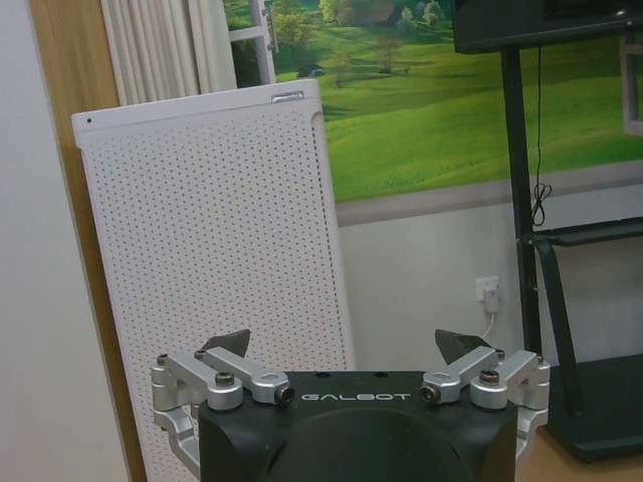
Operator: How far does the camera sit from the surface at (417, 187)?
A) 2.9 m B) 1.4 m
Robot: B
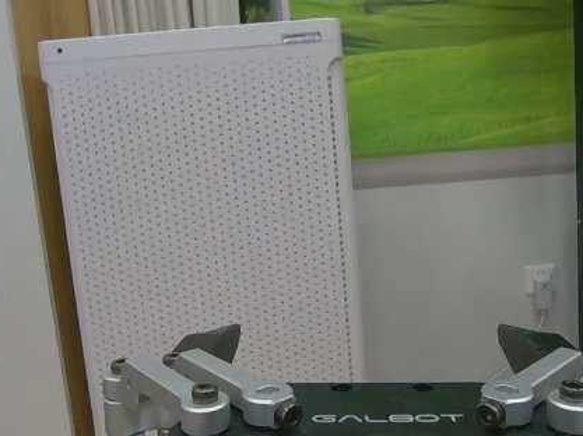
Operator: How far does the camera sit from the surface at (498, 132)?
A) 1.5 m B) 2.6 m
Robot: A
